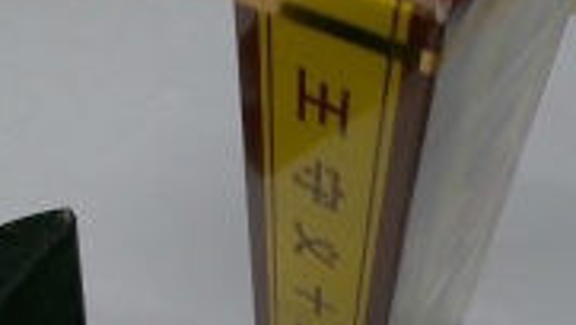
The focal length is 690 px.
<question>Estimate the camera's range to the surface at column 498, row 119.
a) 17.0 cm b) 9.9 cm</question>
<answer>b)</answer>
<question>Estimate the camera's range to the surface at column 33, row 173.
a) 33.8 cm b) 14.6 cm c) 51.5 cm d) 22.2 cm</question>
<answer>d)</answer>
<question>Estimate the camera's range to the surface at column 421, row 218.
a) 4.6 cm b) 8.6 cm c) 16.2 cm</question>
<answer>b)</answer>
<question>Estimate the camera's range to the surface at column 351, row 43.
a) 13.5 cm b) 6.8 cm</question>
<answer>b)</answer>
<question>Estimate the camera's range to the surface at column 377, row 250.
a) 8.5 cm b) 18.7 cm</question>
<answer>a)</answer>
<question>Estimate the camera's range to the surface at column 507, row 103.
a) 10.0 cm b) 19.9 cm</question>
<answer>a)</answer>
